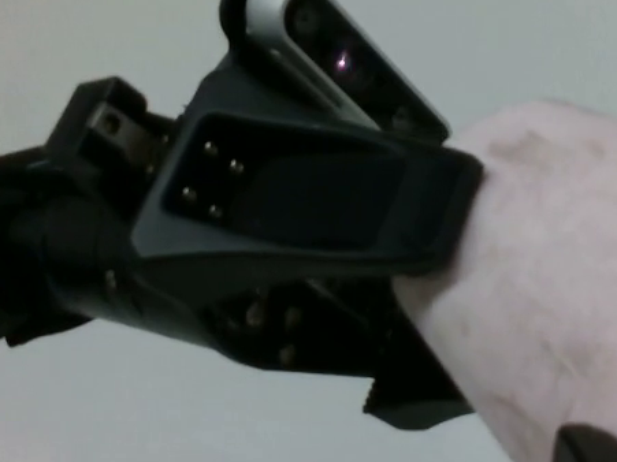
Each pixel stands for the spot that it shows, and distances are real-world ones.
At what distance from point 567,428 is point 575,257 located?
31mm

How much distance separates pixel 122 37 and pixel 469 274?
54.5 centimetres

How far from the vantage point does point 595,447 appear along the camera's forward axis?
10.6 centimetres

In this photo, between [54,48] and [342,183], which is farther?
[54,48]

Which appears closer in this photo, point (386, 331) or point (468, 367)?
point (468, 367)

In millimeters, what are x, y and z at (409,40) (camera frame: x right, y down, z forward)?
(76, -144, 634)

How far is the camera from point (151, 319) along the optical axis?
248 millimetres

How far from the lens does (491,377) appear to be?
0.148m

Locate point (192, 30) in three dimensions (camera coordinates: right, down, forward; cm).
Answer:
(-8.8, -15.2, 64.0)

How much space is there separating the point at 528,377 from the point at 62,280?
18.5 cm

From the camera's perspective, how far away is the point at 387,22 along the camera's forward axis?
2.082 ft

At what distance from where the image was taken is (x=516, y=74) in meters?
0.629

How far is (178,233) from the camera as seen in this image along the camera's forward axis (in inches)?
7.07

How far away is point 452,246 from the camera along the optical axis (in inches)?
6.03

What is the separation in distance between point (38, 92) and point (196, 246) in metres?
0.526

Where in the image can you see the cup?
(613,313)

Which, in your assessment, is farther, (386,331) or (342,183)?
(386,331)

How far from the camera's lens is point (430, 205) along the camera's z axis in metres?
0.154
